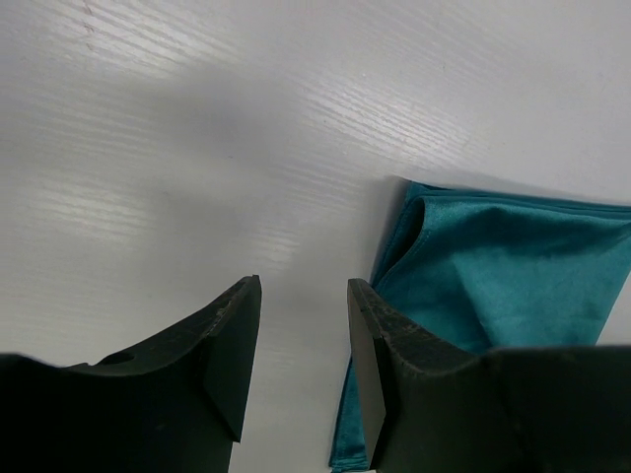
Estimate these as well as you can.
Relative to my fingertips, how far to the side is the cloth at (491, 270)?
A. 13cm to the left
B. 13cm to the right
B.

Approach-axis distance from fingertips to the cloth at (491, 270), please.
A. 4cm
B. 2cm
C. 16cm
D. 8cm
D.

